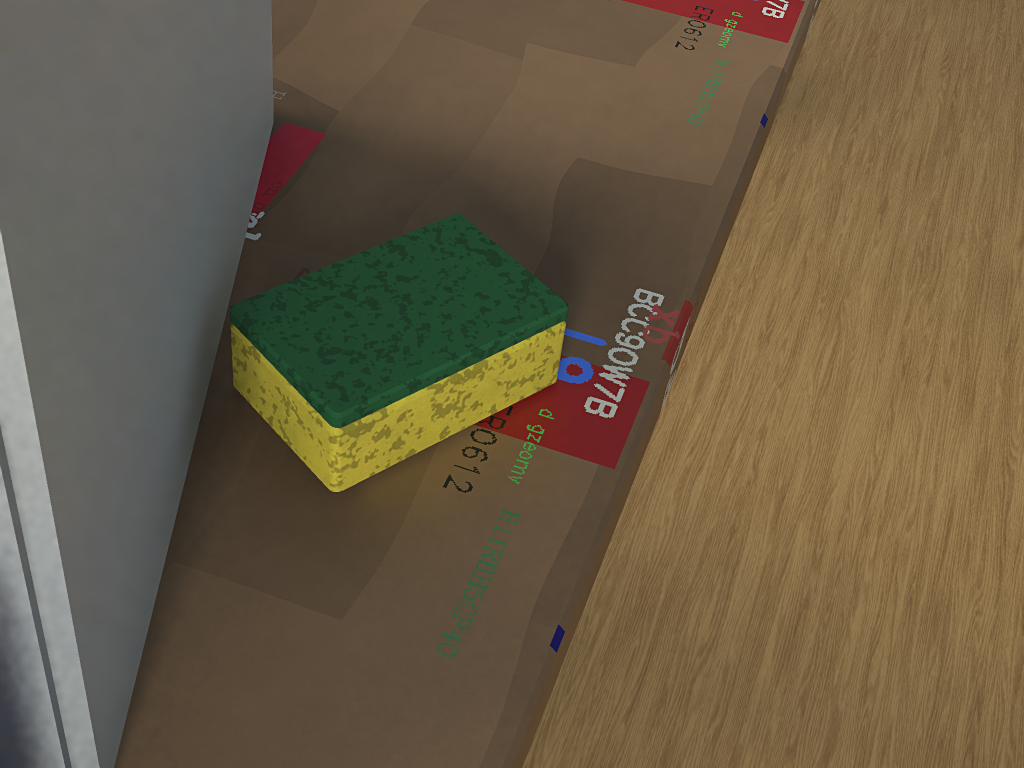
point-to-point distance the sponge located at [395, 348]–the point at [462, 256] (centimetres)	4.9
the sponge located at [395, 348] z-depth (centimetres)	41.6
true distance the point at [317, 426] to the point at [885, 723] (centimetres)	122.1
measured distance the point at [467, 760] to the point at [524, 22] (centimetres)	37.0
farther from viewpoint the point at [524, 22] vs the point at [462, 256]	point at [524, 22]
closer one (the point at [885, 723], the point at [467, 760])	point at [467, 760]
